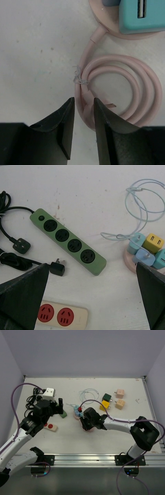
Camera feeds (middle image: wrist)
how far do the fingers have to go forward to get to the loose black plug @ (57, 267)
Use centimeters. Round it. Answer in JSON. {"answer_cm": 11}
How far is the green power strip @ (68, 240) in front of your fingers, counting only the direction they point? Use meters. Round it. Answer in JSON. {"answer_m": 0.18}
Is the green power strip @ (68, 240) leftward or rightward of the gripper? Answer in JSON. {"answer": "left"}
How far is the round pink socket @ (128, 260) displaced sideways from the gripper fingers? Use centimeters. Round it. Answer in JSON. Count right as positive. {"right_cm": 8}
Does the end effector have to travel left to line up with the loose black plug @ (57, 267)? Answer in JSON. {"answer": true}
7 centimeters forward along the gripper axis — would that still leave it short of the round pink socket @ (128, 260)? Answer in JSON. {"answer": true}
